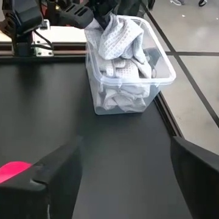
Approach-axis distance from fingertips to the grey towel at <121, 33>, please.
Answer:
Around 33.6 centimetres forward.
